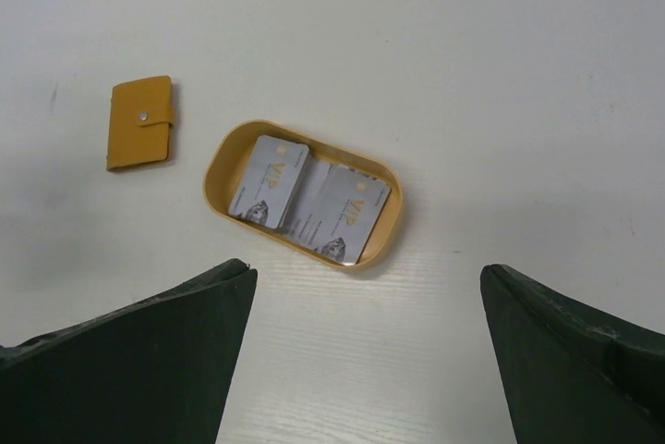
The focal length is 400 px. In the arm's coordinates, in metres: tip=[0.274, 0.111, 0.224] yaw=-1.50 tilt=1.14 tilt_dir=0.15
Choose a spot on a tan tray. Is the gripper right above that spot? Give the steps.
Tan tray: pixel (230, 161)
Where the gripper would land: (411, 302)
Error right in the picture ≈ -0.175 m
Error up in the picture ≈ 0.137 m
Picture right, in the arm's axes = (cos(yaw), sin(yaw)) = (cos(-1.50), sin(-1.50)) = (0.071, -0.997)
Picture up, in the arm's axes = (-sin(yaw), cos(yaw)) = (0.997, 0.071)
Move = error right · picture right + error up · picture up = -0.175 · (0.071, -0.997) + 0.137 · (0.997, 0.071) = (0.124, 0.184) m
Target = tip + move = (0.274, 0.111) + (0.124, 0.184) = (0.398, 0.295) m
Length of the move = √(0.124² + 0.184²) = 0.222 m
Lined up (within 0.02 m)? 0.222 ≥ 0.02, so no
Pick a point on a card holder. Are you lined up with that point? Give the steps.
Card holder: pixel (140, 115)
Where the gripper would land: (411, 302)
Error right in the picture ≈ -0.293 m
Error up in the picture ≈ 0.202 m
Picture right, in the arm's axes = (cos(yaw), sin(yaw)) = (cos(-1.50), sin(-1.50)) = (0.071, -0.997)
Picture up, in the arm's axes = (-sin(yaw), cos(yaw)) = (0.997, 0.071)
Move = error right · picture right + error up · picture up = -0.293 · (0.071, -0.997) + 0.202 · (0.997, 0.071) = (0.181, 0.306) m
Target = tip + move = (0.274, 0.111) + (0.181, 0.306) = (0.455, 0.417) m
Length of the move = √(0.181² + 0.306²) = 0.356 m
Lined up (within 0.02 m)? 0.356 ≥ 0.02, so no
